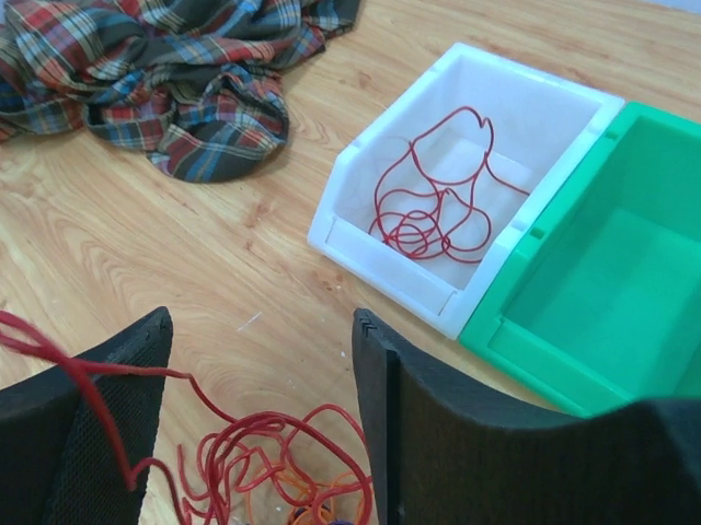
- Euclidean the plaid cloth at 151,71–the white bin at 548,114: 0.320 m
- depth at the plaid cloth: 0.415 m
- real length of the white bin: 0.186 m
